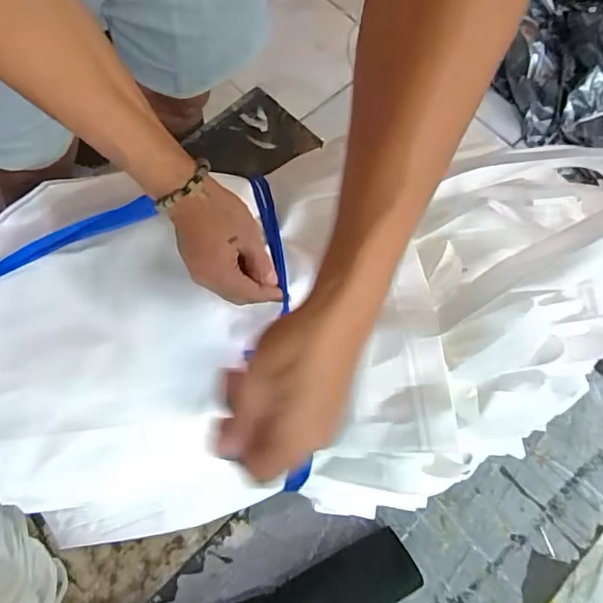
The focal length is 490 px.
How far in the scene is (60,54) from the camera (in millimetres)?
305

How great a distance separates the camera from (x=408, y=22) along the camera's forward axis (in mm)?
271

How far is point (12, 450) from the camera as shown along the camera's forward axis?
413 mm

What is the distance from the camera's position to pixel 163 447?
0.45 metres

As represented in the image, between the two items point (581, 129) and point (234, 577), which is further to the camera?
point (581, 129)

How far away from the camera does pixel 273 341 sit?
0.29 meters

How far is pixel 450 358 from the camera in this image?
434 mm

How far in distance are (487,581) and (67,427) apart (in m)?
0.51

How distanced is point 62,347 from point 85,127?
211 mm

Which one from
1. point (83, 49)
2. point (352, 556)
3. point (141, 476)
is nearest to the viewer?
point (83, 49)

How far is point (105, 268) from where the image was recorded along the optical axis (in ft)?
1.48

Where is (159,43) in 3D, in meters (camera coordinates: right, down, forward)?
(-0.172, -0.310, 0.541)

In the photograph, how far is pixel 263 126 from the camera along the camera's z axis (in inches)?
30.58

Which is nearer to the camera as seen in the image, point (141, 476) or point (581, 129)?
point (141, 476)

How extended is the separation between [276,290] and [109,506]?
0.852ft

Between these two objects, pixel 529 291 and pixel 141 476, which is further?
pixel 141 476

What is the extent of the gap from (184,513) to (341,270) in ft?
1.12

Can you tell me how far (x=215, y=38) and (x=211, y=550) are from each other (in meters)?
0.64

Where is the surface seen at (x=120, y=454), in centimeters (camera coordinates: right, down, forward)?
(-17.1, 14.0, 44.3)

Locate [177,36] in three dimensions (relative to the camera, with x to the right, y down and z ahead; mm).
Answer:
(-153, -321, 550)

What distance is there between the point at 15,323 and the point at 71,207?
0.448ft

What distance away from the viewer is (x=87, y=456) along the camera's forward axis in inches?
17.08

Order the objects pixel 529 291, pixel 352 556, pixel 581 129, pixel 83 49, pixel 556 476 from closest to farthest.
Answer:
pixel 83 49
pixel 529 291
pixel 352 556
pixel 556 476
pixel 581 129
